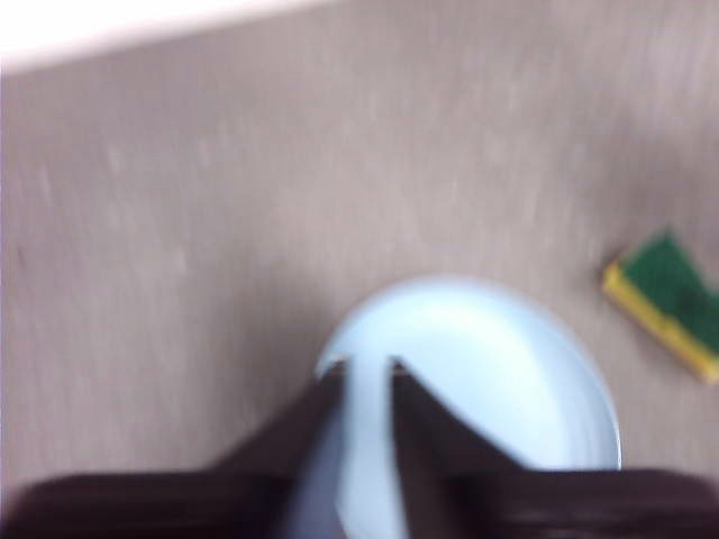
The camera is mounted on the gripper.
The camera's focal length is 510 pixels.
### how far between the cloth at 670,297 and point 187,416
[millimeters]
364 millimeters

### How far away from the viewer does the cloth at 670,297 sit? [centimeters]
38.8 centimeters

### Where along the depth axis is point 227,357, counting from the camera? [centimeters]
38.0 centimeters

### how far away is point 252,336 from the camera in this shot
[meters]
0.391 meters

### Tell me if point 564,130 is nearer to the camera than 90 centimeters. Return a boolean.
true

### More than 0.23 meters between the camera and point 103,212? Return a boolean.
true

